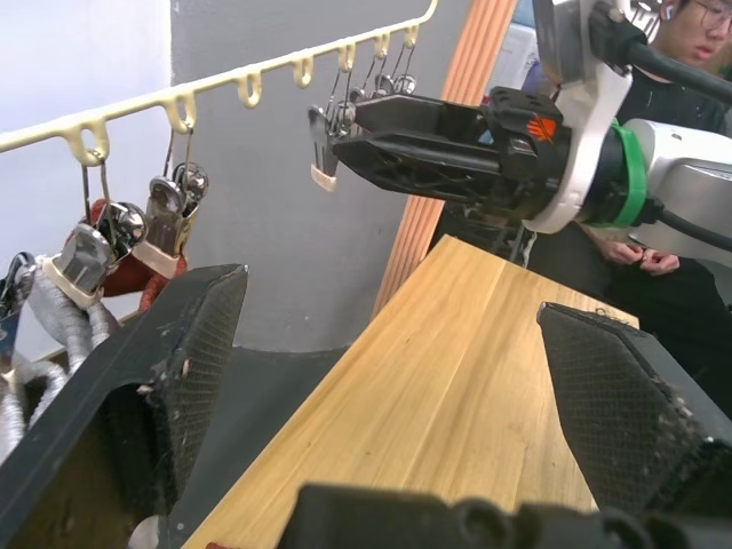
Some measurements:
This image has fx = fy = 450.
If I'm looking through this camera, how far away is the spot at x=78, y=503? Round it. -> 6 cm
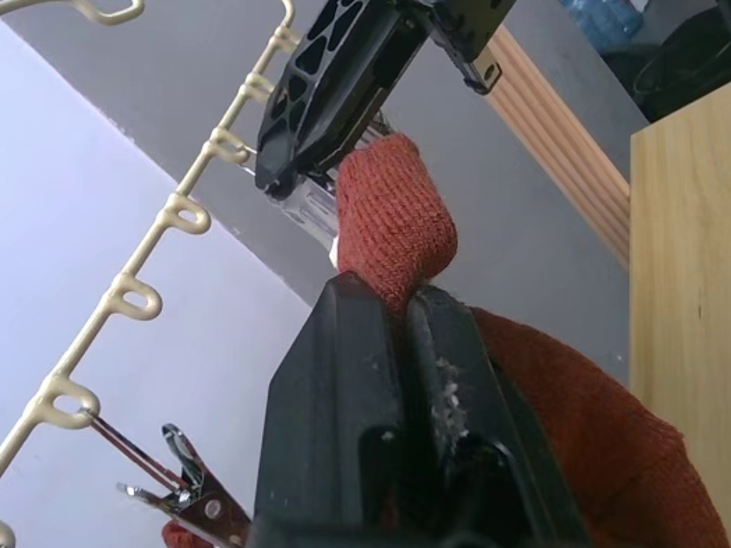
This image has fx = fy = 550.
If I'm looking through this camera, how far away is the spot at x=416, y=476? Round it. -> 6 cm
